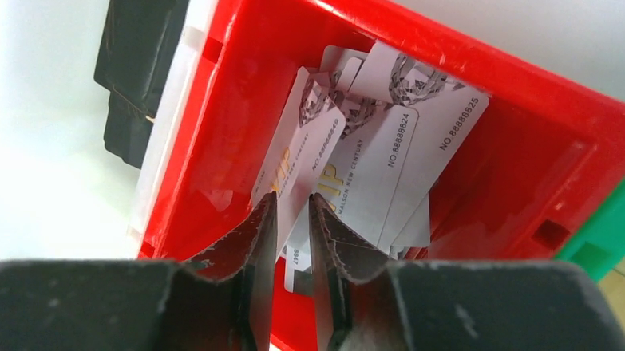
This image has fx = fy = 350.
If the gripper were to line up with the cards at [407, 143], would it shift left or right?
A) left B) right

B) right

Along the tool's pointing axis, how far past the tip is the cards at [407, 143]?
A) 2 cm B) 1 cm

A) 2 cm

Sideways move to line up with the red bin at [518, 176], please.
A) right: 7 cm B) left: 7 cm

A) right: 7 cm

